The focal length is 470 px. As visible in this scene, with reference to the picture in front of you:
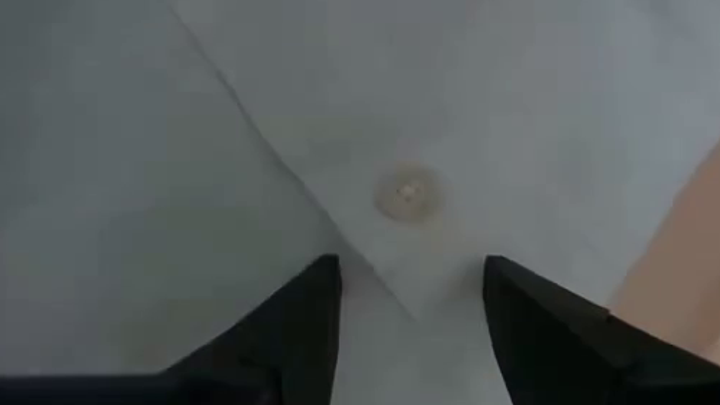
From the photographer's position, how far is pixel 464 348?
0.431ft

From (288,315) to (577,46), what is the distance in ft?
0.397

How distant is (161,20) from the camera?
110 millimetres

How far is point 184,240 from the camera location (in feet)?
0.367

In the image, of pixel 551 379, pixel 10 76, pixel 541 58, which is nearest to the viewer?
pixel 551 379

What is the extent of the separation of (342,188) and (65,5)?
75 mm

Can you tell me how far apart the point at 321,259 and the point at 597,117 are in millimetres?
100

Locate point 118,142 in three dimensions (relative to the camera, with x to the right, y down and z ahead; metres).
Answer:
(-0.055, -0.014, 0.108)

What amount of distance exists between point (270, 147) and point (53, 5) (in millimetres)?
56

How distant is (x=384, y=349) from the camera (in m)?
0.126

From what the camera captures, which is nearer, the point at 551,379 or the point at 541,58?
the point at 551,379

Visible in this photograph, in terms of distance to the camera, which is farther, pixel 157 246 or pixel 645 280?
pixel 645 280

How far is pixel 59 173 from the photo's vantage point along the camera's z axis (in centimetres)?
10.5

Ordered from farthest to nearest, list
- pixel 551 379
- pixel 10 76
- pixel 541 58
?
pixel 541 58 > pixel 10 76 > pixel 551 379

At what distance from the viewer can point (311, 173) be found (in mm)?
119

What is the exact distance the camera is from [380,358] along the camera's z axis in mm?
126

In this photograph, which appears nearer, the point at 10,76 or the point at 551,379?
the point at 551,379

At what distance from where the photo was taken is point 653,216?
0.477 ft

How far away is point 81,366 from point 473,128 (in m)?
0.114

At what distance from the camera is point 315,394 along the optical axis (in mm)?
77

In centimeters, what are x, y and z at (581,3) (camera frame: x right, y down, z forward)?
(6.8, -6.1, 13.9)

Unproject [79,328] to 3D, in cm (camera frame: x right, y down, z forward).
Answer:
(-6.3, 2.8, 10.7)

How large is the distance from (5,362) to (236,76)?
0.266 feet
